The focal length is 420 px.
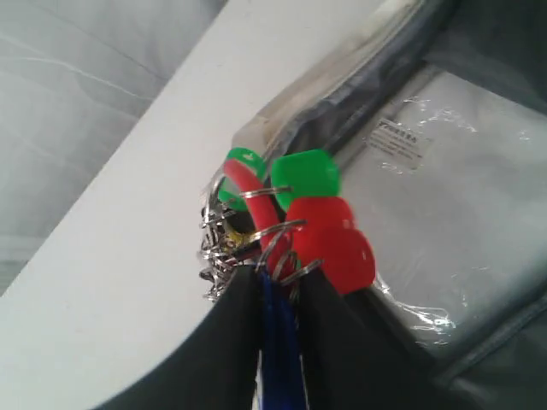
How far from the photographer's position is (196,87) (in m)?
0.584

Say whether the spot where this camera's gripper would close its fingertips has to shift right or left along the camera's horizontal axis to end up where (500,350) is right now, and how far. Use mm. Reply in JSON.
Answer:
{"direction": "right", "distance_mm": 158}

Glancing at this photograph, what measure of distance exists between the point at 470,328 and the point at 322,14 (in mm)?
388

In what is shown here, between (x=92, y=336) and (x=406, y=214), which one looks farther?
(x=92, y=336)

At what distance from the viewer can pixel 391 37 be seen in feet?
0.985

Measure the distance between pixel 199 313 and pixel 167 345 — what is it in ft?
0.194

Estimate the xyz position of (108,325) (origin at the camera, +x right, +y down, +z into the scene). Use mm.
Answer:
(-219, 187, 569)

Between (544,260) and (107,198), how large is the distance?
53.3 cm

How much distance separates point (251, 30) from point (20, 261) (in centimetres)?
56.1

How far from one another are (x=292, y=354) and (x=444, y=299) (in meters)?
0.260

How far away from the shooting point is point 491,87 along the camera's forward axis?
34.3 centimetres

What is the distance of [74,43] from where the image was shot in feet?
1.770

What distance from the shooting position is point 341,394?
0.063m

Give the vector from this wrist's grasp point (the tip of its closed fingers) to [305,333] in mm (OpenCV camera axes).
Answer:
(6, 3, -21)

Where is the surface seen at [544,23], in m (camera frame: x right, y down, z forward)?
(0.204, -0.122, 0.318)

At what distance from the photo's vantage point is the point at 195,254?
1.763 feet

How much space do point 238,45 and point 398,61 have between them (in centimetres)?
29.4

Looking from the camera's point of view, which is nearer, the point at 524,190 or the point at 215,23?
the point at 524,190

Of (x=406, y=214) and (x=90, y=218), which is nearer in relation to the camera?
(x=406, y=214)

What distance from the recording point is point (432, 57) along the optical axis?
35.0 centimetres

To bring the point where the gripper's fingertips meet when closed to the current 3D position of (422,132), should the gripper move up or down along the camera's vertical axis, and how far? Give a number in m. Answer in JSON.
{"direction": "up", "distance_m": 0.078}

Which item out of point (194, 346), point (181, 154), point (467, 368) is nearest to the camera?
point (194, 346)

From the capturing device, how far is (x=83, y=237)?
0.616 metres

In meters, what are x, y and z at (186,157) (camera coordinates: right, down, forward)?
(-0.116, -0.038, 0.569)

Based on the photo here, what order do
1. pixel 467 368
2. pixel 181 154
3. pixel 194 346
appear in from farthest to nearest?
1. pixel 181 154
2. pixel 467 368
3. pixel 194 346

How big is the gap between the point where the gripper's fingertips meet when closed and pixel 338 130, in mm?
248

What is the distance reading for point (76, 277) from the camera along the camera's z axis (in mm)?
606
